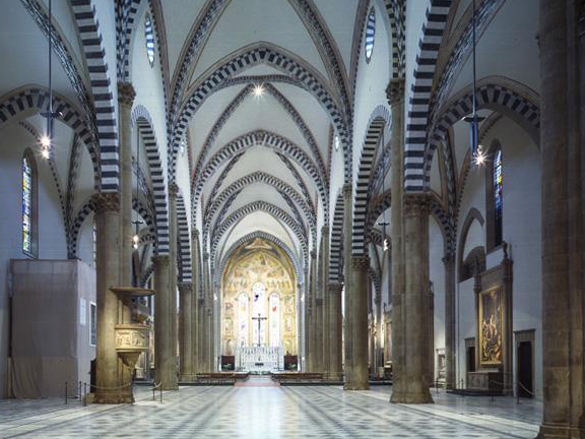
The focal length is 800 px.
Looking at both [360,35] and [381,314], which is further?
[381,314]

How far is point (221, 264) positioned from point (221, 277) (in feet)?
16.9

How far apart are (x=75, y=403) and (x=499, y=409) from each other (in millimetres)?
10493

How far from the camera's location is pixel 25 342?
2488 centimetres

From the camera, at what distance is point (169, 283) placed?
95.1 ft

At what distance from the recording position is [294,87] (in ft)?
110

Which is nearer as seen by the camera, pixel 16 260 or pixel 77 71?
pixel 77 71

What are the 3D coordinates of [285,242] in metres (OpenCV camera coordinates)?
(-0.53, 1.78, 62.41)

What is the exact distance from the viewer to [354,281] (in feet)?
95.6

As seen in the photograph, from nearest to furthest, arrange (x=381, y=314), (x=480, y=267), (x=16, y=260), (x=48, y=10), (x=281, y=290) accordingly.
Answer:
(x=48, y=10) → (x=16, y=260) → (x=480, y=267) → (x=381, y=314) → (x=281, y=290)

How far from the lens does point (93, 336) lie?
28775 millimetres

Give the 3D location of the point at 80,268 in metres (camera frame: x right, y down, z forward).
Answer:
(-6.83, 1.59, 25.51)

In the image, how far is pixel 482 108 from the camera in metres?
22.8

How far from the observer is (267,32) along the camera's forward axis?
28879mm

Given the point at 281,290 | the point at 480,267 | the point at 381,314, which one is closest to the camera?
the point at 480,267

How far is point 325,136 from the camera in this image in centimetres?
3529

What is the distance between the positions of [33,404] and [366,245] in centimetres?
1322

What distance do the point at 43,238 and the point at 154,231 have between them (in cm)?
427

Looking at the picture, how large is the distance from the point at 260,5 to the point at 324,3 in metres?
2.43

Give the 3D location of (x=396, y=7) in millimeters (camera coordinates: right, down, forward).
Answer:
(2671, -5442, 20558)

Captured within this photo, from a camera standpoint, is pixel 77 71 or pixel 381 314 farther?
pixel 381 314

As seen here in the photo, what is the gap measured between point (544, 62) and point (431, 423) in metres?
6.80

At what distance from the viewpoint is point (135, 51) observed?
2278cm
